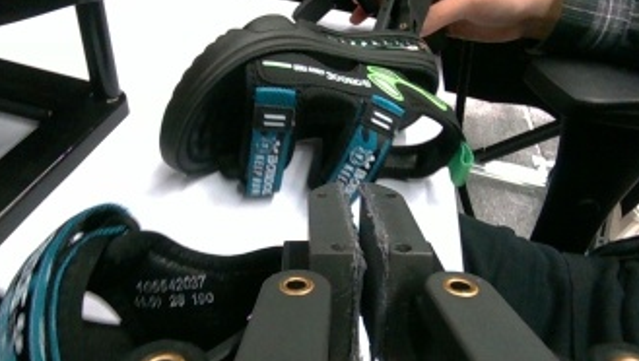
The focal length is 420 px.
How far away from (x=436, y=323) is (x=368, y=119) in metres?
0.15

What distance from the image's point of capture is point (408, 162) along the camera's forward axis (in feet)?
0.91

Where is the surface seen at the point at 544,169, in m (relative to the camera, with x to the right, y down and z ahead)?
(0.767, -0.036, 1.440)

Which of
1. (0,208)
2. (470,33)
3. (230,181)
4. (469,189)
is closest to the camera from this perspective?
(0,208)

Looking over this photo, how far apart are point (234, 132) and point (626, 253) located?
1.219 feet

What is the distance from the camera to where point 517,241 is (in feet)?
1.18

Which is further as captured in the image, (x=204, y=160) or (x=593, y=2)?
(x=593, y=2)

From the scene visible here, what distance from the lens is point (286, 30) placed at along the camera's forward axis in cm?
21.6

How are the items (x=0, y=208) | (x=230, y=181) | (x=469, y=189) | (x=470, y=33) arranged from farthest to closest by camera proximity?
(x=469, y=189) > (x=470, y=33) > (x=230, y=181) > (x=0, y=208)

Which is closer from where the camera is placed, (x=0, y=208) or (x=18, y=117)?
(x=0, y=208)

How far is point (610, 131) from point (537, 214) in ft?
3.31

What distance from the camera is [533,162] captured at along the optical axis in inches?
57.56

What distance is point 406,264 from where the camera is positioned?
0.260ft

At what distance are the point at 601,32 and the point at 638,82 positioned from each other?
5.2 centimetres

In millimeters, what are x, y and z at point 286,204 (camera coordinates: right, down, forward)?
(-19, 14, 245)

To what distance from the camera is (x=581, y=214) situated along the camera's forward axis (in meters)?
0.45

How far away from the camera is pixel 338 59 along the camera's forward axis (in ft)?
0.76

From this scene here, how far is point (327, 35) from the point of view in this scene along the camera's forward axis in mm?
235

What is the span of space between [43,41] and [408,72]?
28.8cm

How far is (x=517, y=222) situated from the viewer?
1.26 meters

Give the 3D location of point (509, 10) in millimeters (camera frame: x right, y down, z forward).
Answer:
(163, -146, 365)

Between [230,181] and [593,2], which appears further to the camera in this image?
[593,2]

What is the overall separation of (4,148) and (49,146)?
3.3 cm
